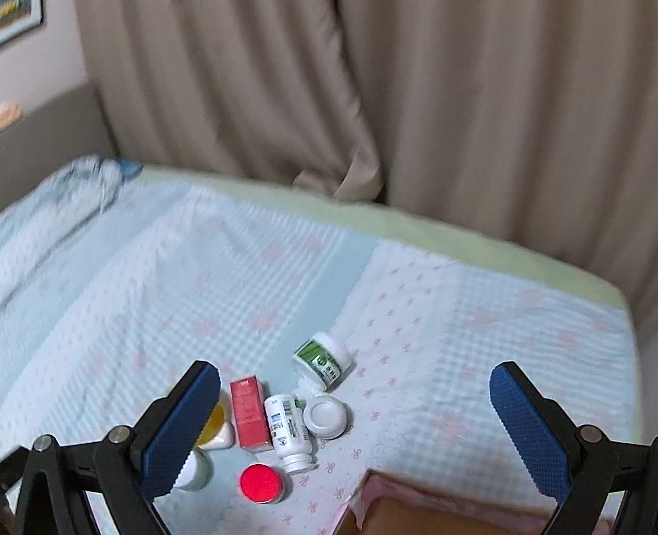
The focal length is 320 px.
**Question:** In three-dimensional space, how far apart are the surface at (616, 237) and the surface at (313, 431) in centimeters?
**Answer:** 69.8

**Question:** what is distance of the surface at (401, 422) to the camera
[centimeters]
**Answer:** 36.6

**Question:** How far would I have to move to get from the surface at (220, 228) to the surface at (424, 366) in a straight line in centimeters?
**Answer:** 49.7

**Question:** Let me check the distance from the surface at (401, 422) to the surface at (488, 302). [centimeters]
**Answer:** 24.7

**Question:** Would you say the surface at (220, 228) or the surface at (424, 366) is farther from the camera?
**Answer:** surface at (220, 228)

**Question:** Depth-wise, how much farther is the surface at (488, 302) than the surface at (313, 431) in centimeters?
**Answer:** 13.7

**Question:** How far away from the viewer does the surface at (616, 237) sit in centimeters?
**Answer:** 47.9

